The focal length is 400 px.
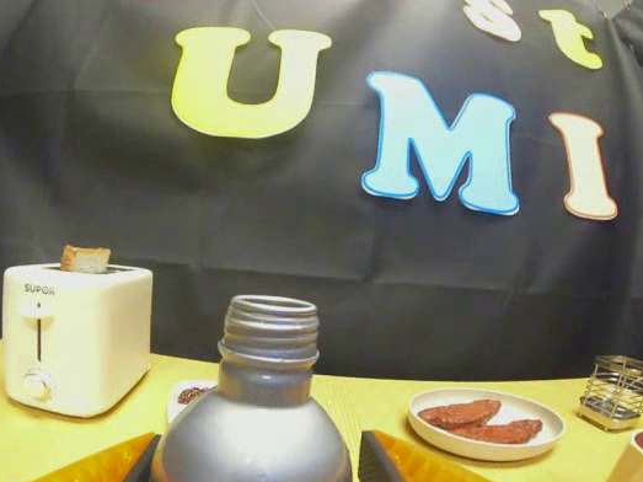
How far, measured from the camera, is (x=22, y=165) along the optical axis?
64.1 cm

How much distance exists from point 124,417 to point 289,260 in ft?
1.376

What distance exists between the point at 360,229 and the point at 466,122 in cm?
36.1

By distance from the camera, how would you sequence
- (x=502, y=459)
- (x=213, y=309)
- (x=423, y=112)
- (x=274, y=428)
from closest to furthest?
(x=274, y=428), (x=502, y=459), (x=213, y=309), (x=423, y=112)

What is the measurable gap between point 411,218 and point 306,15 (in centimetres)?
56.1

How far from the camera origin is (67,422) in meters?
0.294

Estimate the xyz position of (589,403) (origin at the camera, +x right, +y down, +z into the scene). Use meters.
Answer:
(0.410, 0.254, 0.453)

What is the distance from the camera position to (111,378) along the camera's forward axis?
343 millimetres

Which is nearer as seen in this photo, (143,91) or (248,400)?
(248,400)

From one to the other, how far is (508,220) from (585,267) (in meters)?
0.256

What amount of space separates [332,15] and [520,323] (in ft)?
2.809

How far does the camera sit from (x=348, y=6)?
789 millimetres

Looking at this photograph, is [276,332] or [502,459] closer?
[276,332]

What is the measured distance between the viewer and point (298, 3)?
2.540 feet

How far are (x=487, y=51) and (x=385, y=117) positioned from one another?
0.398 meters

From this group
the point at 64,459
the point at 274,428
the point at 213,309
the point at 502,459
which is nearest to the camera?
the point at 274,428

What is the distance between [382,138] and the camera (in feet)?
2.443

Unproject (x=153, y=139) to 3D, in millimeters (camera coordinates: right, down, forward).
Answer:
(-306, -225, 687)

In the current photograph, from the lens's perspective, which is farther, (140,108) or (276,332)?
(140,108)

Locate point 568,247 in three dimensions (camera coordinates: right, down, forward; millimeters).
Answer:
(560, 1, 789)

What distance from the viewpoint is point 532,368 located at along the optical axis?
0.747 metres

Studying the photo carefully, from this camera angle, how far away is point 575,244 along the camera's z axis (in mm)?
794

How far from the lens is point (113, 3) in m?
0.706
